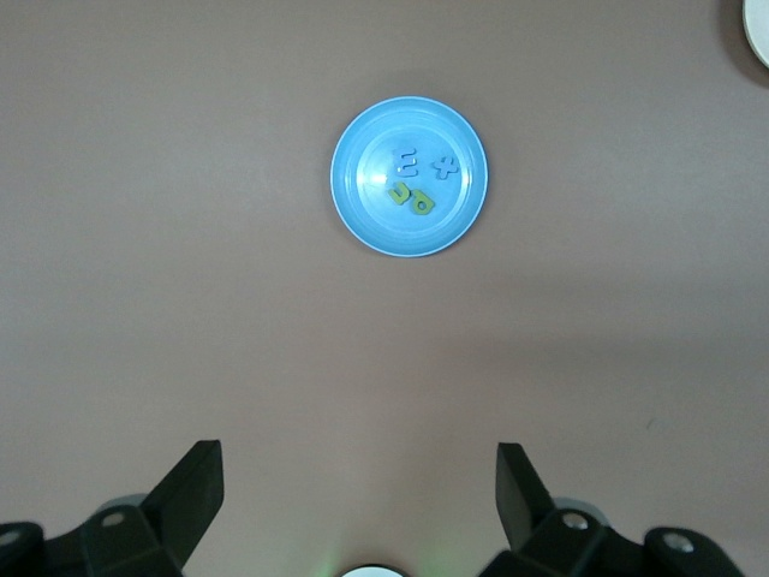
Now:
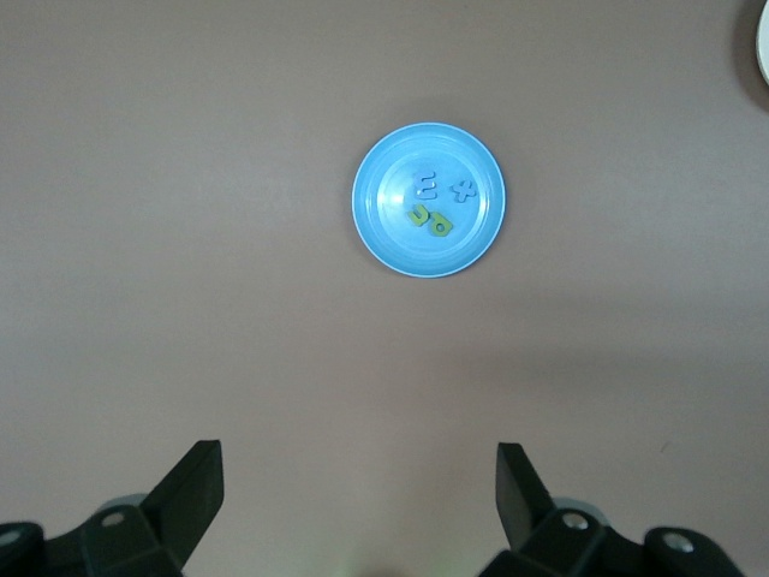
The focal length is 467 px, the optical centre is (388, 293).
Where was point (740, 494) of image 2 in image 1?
[726, 468]
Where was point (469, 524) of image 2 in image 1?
[457, 506]
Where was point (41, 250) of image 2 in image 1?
[9, 237]
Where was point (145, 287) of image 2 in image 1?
[121, 274]
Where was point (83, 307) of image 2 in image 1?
[56, 295]
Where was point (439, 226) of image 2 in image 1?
[420, 204]
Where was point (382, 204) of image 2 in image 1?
[362, 183]
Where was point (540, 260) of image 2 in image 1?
[524, 237]
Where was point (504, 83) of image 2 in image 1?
[484, 54]
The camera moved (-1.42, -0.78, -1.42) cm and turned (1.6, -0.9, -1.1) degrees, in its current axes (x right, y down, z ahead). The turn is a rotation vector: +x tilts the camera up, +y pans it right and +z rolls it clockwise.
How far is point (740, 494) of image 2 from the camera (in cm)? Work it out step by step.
In image 1: (726, 468)
Lens distortion: small
Corrected for the turn = (726, 468) rotated by (-1.6, 0.9, 1.1) degrees = (738, 492)
Disparity in x = 738 - 740 = -2 px, too small to triangulate
Estimated depth ≈ 64.9 cm
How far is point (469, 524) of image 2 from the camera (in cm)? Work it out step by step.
In image 1: (457, 506)
Lens distortion: small
Corrected for the turn = (457, 506) rotated by (-1.6, 0.9, 1.1) degrees = (461, 524)
Disparity in x = 461 - 469 = -8 px, too small to triangulate
Estimated depth ≈ 68.5 cm
